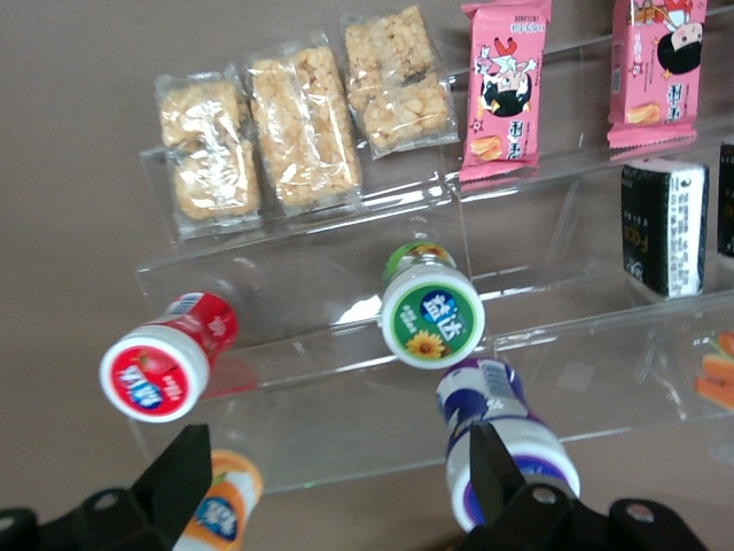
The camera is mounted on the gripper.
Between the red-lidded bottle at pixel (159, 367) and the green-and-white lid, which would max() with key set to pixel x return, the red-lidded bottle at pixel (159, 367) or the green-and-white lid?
the green-and-white lid

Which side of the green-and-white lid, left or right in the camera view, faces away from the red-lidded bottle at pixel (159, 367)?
right

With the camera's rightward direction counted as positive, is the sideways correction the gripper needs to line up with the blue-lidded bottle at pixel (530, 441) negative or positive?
positive

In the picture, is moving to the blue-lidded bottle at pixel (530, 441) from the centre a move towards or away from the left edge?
away from

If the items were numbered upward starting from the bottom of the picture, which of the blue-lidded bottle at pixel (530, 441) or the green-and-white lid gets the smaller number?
the blue-lidded bottle

